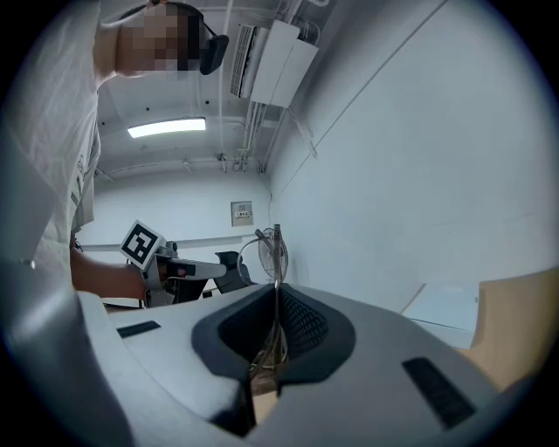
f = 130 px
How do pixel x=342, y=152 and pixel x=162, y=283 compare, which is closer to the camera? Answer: pixel x=162, y=283
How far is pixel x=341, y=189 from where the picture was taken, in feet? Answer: 3.5 ft
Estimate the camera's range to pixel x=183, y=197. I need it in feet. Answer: 7.6 ft
